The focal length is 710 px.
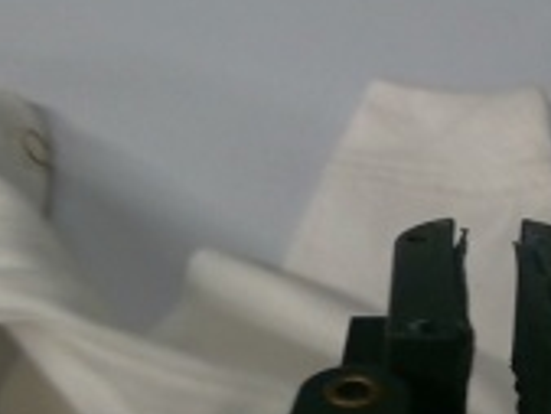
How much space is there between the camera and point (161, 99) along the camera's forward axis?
0.254 m

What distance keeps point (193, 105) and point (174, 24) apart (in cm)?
4.6

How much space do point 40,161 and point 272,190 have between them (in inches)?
3.16

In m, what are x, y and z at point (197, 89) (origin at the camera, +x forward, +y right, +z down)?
(0.252, -0.025, -0.040)

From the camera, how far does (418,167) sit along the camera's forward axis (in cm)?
20.3

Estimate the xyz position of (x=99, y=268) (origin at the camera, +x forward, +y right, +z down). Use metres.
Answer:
(0.218, -0.049, 0.018)

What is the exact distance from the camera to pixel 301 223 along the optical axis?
0.205 m

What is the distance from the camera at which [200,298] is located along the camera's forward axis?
20.0cm

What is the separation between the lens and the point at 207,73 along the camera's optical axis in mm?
255

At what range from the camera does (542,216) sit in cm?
18.1

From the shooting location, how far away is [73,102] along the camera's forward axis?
26.6 centimetres

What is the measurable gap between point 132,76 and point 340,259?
0.377ft

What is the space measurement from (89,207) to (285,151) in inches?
2.47

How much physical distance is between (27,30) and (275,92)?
0.116 m

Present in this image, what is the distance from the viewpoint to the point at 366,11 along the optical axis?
250 millimetres

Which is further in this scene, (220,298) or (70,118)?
(70,118)

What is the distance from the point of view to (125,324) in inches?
7.98

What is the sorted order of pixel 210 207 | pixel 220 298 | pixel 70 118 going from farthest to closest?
pixel 70 118
pixel 210 207
pixel 220 298

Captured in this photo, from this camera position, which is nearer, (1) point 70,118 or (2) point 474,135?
(2) point 474,135

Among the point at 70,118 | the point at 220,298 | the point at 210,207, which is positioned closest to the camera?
the point at 220,298

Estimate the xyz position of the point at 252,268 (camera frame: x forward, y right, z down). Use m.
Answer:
(0.199, -0.005, 0.017)
